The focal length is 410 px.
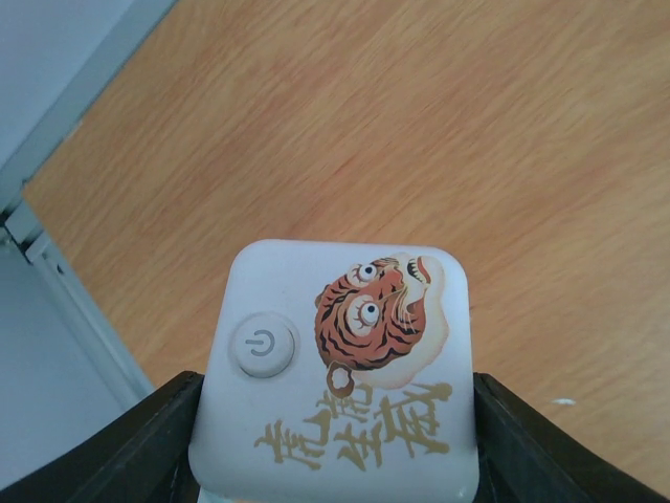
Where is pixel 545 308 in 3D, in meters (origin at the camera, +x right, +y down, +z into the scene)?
(0.106, 0.030, 0.202)

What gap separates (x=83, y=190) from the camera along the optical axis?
272 mm

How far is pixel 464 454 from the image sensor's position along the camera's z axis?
0.187ft

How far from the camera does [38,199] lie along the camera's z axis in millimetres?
283

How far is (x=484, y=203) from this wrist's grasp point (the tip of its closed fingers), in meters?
0.145

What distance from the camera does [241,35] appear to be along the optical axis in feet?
0.762

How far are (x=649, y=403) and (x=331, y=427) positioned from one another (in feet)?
0.645

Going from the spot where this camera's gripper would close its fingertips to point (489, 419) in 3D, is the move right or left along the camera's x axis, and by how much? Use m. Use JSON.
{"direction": "right", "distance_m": 0.028}

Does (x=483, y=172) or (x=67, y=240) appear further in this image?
(x=67, y=240)

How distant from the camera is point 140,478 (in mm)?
63

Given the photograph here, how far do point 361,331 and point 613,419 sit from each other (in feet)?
0.613

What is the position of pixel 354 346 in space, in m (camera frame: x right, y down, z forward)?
(0.005, 0.020, 0.082)

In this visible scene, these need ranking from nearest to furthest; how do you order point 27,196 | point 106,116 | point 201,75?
point 201,75, point 106,116, point 27,196

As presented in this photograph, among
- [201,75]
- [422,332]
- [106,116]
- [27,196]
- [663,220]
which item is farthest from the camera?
[27,196]

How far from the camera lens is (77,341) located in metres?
0.305

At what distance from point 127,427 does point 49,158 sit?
0.920ft

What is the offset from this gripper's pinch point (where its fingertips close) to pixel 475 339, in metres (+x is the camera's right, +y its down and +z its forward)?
(0.074, 0.013, 0.117)

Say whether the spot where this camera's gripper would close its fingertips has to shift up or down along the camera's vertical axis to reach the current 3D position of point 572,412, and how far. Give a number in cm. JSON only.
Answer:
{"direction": "down", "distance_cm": 4.8}

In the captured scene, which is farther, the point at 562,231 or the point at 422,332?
the point at 562,231

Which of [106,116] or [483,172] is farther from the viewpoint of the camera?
[106,116]

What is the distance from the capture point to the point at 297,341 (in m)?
0.084

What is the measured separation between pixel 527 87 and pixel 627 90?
0.043m

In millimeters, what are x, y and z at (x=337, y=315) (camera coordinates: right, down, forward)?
(1, 14, 86)

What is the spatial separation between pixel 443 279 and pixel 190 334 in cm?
21.0

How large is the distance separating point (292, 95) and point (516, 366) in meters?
0.187

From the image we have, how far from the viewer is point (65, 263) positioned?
11.45 inches

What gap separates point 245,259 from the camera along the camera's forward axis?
0.313 ft
